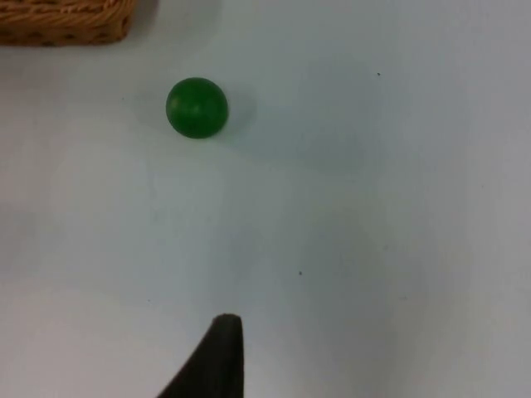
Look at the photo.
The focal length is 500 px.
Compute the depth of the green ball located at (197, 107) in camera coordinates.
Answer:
The distance from the camera to the green ball located at (197, 107) is 35.7 cm.
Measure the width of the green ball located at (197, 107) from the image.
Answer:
Measured across, the green ball located at (197, 107) comes to 4.5 cm.
